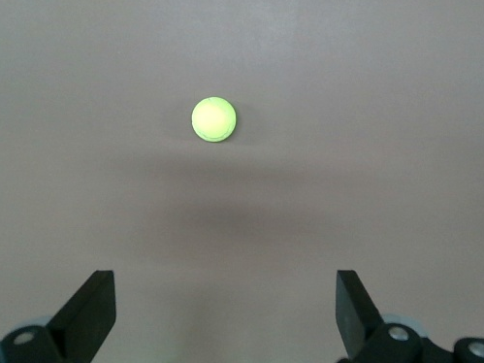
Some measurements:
The yellow-green tennis ball - right of the hand or not?
No
How far ahead along the tool axis is the yellow-green tennis ball from the TCP? Roughly is fine.
39 cm
